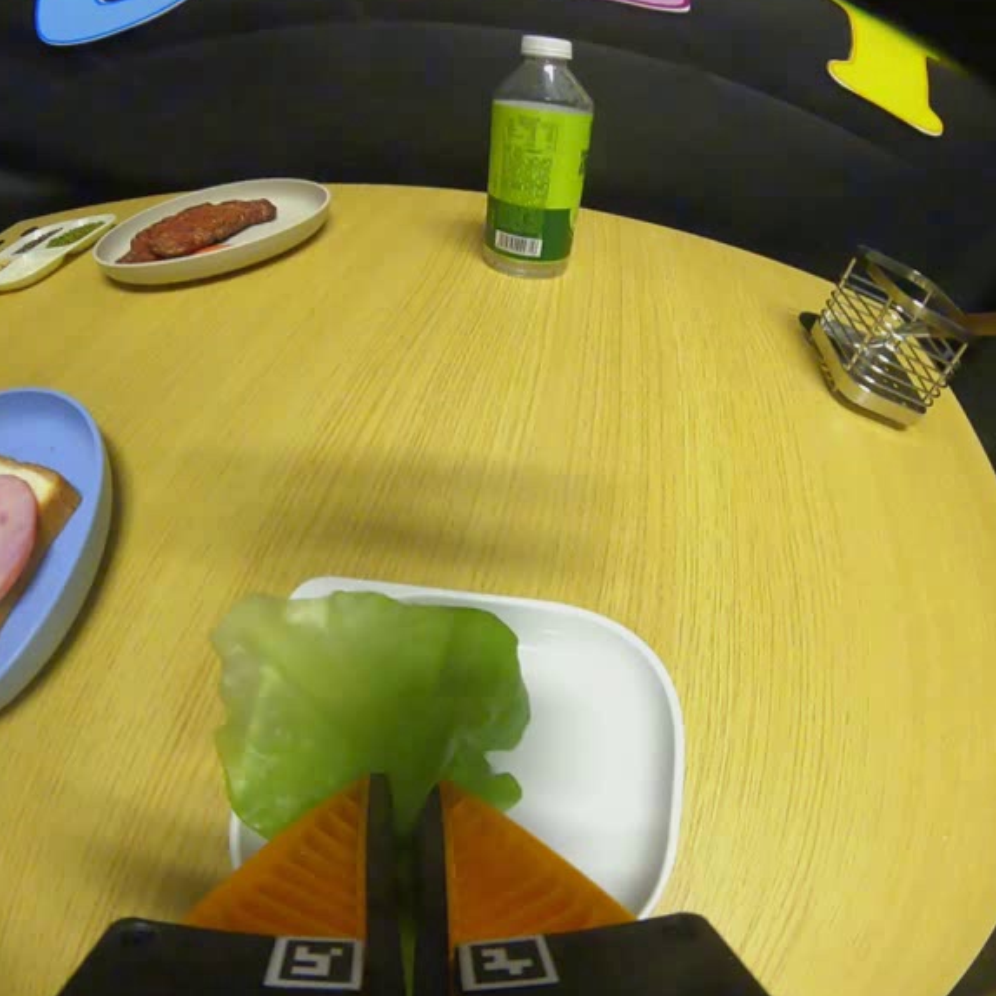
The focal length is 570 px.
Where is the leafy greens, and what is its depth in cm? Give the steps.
Position in the image: (353, 701)
Edge pixels: (223, 719), (529, 705)
Size in pixels = sqrt((529 - 223)**2 + (719 - 705)**2) = 306 px
Physical size ~ 9.0 cm
Distance = focal length * physical size / size in pixels = 570 * 9.0 / 306 = 16.8 cm
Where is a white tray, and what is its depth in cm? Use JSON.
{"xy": [614, 737], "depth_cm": 18.6}
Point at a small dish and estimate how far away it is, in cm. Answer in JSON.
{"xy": [35, 254], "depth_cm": 38.8}
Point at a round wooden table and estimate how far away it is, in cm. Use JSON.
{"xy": [501, 440], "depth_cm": 26.1}
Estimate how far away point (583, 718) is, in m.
0.19
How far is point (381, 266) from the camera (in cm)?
35.3
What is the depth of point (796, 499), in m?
0.25
